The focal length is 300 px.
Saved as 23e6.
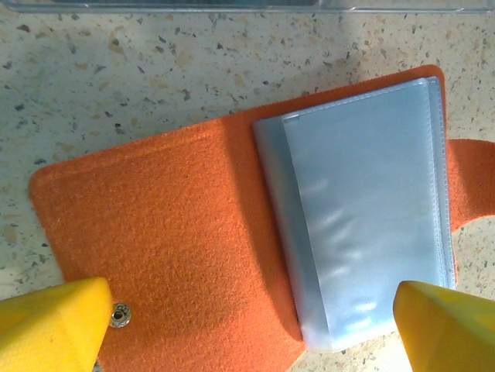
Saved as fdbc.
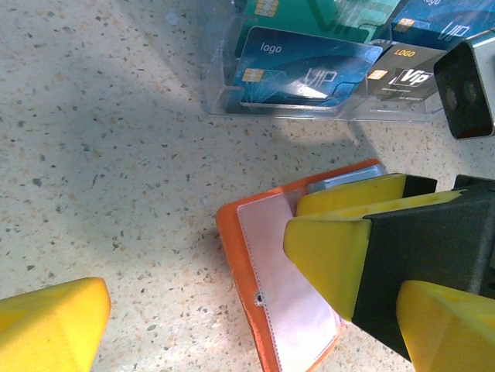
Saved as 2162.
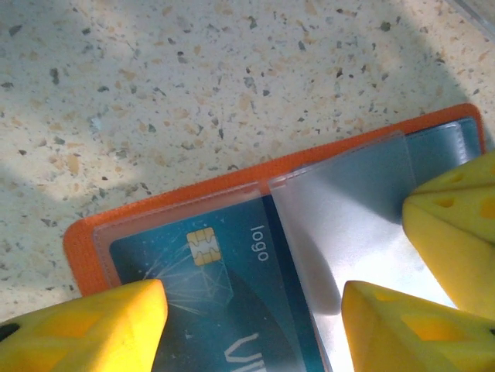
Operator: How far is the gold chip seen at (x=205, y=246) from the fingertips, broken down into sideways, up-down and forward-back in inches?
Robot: Left: 0.6 inches; up: 0.5 inches; forward: 0.4 inches
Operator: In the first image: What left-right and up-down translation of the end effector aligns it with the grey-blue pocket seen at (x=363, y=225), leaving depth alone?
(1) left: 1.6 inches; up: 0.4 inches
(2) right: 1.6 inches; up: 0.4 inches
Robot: (2)
